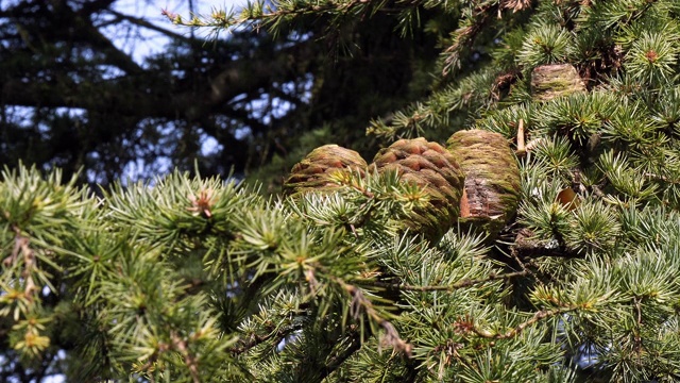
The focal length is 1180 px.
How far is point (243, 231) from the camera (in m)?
0.697
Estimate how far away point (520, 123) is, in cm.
107.0
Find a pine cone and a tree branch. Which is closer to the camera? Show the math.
Pine cone: at (487, 179), depth ≈ 93.9 cm
Tree branch: at (448, 286), depth ≈ 78.9 cm
Compare the depths: 78.9 < 93.9
Closer: tree branch
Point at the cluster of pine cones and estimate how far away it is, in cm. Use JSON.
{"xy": [439, 172], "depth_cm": 85.7}
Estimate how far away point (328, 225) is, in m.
0.759
